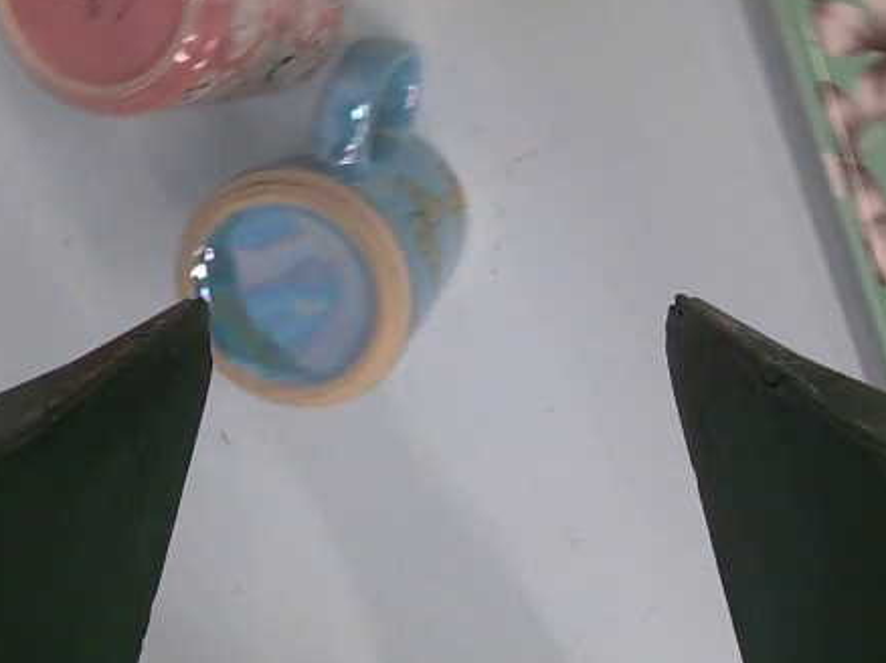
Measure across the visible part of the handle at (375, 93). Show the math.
Real span ~ 5.0 cm
Opposite edges: (343, 172), (397, 41)
Apparent span = sqrt((397 - 343)**2 + (172 - 41)**2) = 142 px
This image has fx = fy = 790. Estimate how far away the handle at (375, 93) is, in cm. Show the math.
Distance from the camera = focal length * real span / apparent span = 790 * 5.0 / 142 = 27.8 cm
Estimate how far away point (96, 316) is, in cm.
40.9
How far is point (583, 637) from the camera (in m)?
0.40
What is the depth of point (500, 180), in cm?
35.1
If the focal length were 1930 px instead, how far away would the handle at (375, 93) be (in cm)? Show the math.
Distance from the camera = focal length * real span / apparent span = 1930 * 5.0 / 142 = 68.0 cm
